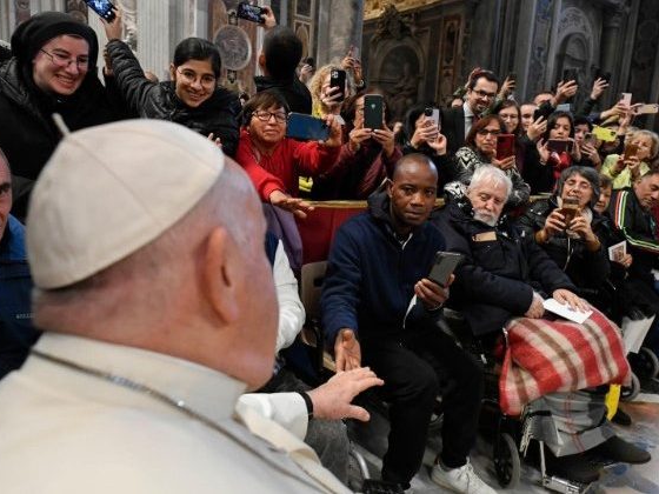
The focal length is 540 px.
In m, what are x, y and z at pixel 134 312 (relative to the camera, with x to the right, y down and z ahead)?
(-0.26, 0.09, 0.72)

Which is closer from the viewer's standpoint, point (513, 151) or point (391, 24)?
point (513, 151)

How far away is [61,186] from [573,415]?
307 cm

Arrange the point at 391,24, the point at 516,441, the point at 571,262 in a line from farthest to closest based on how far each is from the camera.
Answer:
the point at 391,24
the point at 571,262
the point at 516,441

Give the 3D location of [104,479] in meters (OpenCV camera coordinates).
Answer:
(-0.26, 0.26, 0.62)

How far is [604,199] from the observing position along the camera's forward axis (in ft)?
14.1

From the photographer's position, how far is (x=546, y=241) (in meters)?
3.77

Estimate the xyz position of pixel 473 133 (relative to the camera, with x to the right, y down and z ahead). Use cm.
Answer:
(111, -88, 419)

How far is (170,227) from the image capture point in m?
0.72

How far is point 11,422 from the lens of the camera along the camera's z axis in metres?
0.69

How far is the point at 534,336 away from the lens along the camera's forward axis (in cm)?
305

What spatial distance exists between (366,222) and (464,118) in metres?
2.45

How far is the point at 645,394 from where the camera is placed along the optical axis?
420 centimetres

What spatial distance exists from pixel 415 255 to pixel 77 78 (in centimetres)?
198

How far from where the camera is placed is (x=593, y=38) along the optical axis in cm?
1459

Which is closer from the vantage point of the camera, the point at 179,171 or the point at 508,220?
the point at 179,171

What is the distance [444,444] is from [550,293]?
4.35 ft

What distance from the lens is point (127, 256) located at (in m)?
0.71

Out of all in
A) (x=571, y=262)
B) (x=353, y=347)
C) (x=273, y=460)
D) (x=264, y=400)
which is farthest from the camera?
(x=571, y=262)

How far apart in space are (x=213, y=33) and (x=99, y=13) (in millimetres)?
4172

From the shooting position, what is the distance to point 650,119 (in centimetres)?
1562

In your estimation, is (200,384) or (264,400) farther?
(264,400)

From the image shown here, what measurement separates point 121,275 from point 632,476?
3.38 m
